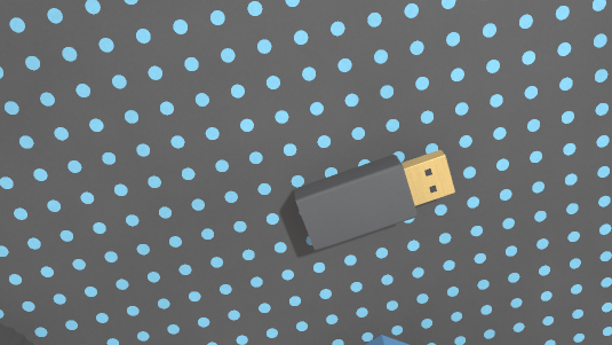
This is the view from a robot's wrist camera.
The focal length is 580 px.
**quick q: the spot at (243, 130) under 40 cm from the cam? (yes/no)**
yes

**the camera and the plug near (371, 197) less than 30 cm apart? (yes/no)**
yes

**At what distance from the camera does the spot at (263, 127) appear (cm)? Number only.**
15.8

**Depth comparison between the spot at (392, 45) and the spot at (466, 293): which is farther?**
spot at (466, 293)

